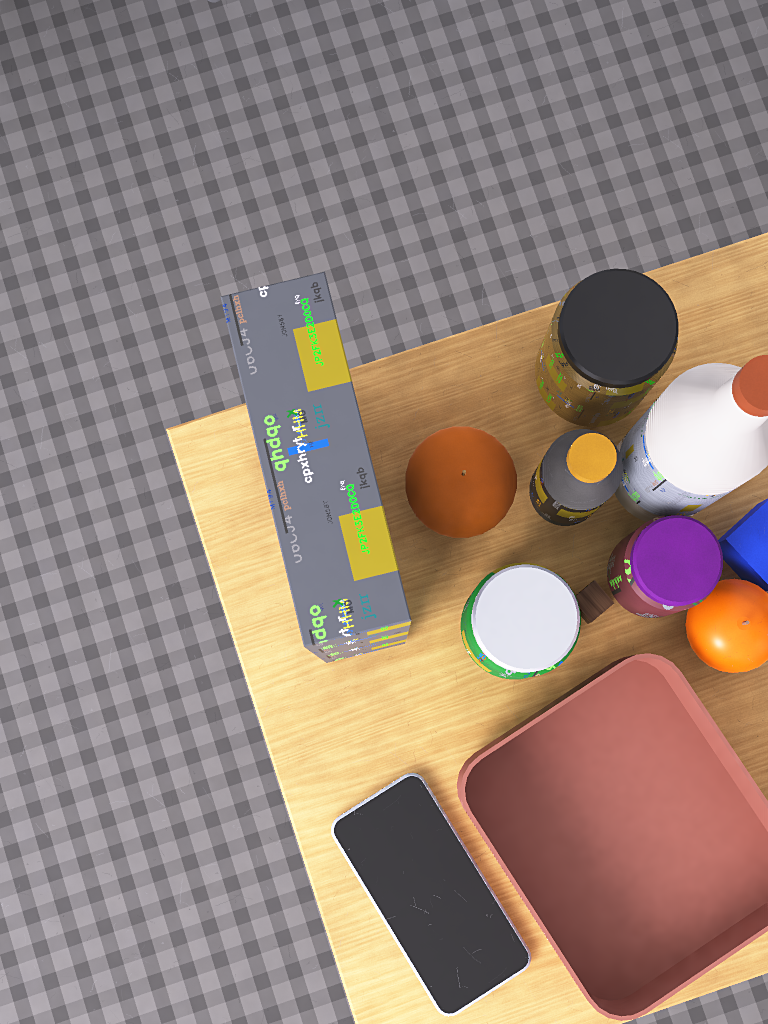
The bin at (627, 833) and the bottle at (697, 441): which one is nearer to the camera?
=> The bottle.
What's the range from the camera to the jar at (606, 347)?
=> 94.4 cm.
What's the length of the vector from the bin at (627, 833) to the bottle at (697, 441)?
=> 32.2 cm.
Is it the spot at pixel (673, 449) or the spot at pixel (659, 245) that's closer to the camera?
=> The spot at pixel (673, 449).
i need the depth for the spot at pixel (212, 567)
=> 106.2 cm.
